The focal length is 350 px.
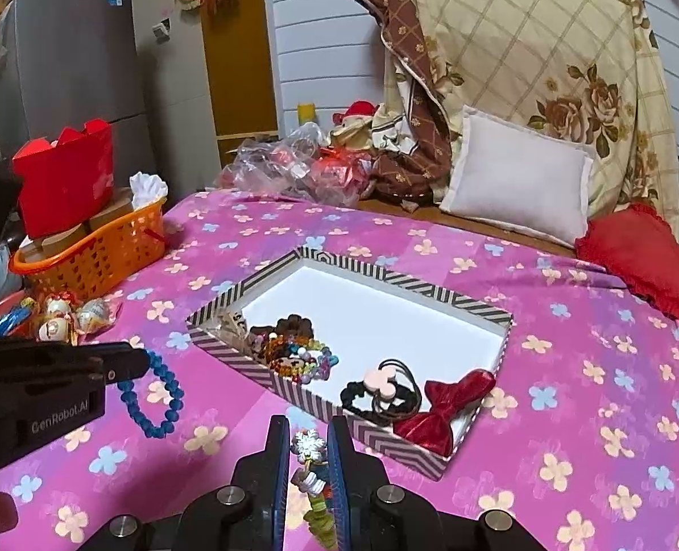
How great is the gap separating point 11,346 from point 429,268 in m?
0.536

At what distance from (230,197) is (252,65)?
0.722 meters

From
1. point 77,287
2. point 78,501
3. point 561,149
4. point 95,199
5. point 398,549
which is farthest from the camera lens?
point 561,149

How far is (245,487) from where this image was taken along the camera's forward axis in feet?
0.237

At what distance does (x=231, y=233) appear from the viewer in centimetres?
71.0

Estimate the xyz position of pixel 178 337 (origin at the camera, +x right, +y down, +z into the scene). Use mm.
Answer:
(-209, 77, 417)

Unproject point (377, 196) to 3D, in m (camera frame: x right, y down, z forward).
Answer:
(0.112, -0.228, 0.991)

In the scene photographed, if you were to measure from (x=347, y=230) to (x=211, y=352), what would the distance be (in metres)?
0.404

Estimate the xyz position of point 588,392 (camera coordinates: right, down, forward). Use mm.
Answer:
(299, 119, 320)

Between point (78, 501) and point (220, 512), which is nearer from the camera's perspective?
point (220, 512)

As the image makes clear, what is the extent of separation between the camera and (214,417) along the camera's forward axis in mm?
305

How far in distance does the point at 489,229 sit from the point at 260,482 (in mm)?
878

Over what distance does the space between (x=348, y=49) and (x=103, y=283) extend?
1.086m

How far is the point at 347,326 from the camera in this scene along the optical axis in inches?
16.75

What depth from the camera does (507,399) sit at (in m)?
0.321

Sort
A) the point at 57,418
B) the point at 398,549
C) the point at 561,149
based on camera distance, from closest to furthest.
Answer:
the point at 398,549 → the point at 57,418 → the point at 561,149

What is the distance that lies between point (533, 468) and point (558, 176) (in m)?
0.837

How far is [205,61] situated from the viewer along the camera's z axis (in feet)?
4.247

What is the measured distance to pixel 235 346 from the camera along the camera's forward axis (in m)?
0.358

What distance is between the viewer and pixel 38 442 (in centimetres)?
7.6

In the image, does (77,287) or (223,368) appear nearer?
(223,368)

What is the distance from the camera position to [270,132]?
1329 mm

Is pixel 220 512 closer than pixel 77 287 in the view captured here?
Yes
